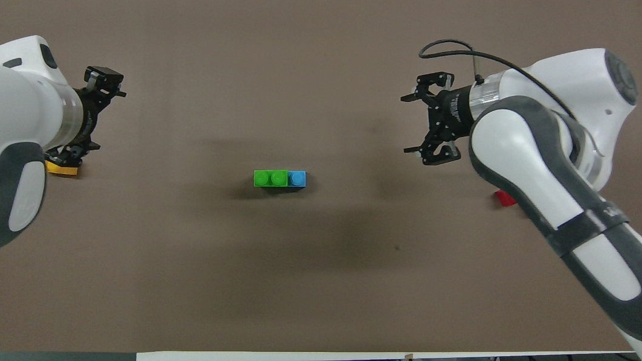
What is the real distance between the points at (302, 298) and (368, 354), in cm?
16.9
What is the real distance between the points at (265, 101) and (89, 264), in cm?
47.9
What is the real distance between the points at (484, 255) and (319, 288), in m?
0.339
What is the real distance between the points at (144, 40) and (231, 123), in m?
0.260
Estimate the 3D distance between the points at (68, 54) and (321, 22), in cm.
54.2
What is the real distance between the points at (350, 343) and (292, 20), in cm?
67.2
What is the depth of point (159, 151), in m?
0.852
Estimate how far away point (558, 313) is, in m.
0.816
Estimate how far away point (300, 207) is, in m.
0.843
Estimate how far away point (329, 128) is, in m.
0.864
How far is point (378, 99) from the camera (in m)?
0.871
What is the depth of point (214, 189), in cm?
84.7
